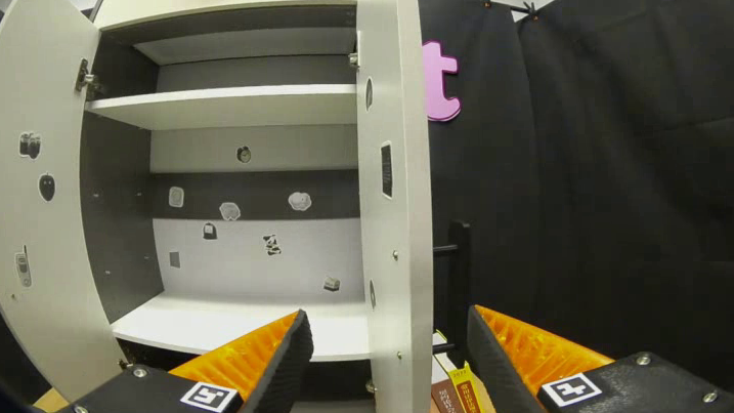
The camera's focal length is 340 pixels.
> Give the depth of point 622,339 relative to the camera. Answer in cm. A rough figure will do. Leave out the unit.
36
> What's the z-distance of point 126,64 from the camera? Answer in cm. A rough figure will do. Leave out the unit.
31
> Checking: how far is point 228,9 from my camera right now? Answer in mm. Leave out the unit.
266
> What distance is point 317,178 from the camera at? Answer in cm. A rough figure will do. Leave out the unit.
42
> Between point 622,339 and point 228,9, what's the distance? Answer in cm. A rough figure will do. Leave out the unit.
74
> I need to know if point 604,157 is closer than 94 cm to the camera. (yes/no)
Yes
